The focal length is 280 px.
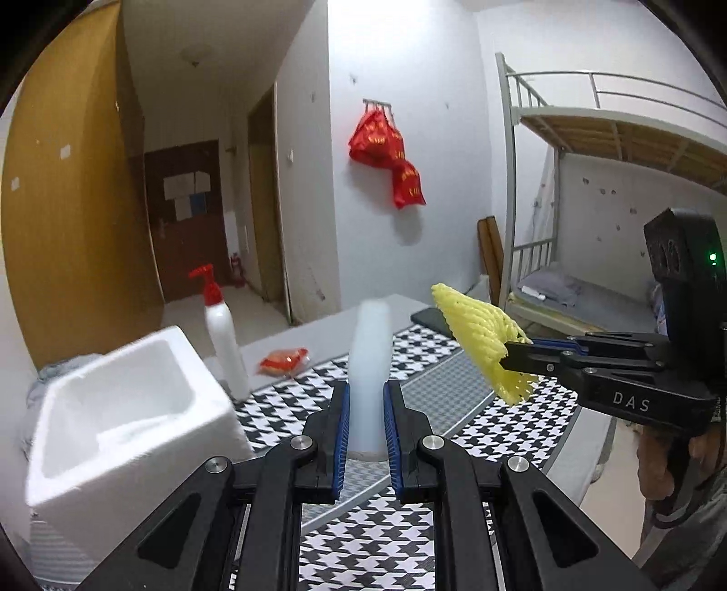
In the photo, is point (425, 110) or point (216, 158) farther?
point (216, 158)

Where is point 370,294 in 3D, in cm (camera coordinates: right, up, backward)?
(3.0, 13.0, -167.2)

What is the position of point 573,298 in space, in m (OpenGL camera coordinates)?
(1.216, 0.106, -1.305)

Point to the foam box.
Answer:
[114,409]

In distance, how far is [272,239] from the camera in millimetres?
2646

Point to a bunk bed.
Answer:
(614,137)

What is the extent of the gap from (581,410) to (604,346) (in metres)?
0.25

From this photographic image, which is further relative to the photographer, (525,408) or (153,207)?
(153,207)

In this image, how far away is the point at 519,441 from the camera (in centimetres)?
27.9

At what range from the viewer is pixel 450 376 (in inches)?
16.40

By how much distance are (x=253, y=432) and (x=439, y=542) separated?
1.097 ft

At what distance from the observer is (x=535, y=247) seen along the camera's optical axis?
1636 mm

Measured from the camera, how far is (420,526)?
0.20 m

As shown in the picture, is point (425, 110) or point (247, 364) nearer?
point (247, 364)

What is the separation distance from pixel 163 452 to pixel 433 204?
1927 mm

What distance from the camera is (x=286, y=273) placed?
216.1 centimetres

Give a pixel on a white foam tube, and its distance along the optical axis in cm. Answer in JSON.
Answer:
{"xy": [370, 364], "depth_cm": 12.9}

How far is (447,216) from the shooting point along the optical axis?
6.147ft

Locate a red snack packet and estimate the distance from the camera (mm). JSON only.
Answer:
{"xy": [284, 359], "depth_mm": 440}

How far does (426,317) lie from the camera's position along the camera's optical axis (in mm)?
589

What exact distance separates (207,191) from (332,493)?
3.94 metres
